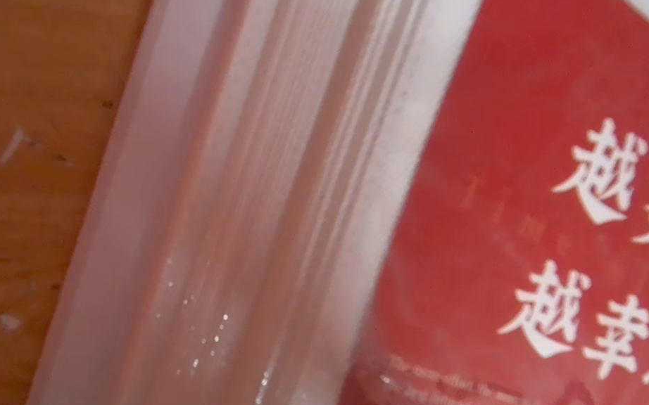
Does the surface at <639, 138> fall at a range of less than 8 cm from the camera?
no
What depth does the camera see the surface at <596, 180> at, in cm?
12.0 cm
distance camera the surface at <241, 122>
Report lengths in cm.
9.2 cm
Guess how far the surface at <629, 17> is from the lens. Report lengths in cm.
12.4 cm
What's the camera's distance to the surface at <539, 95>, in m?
0.111 m
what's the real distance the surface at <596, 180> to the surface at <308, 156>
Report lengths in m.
0.064 m
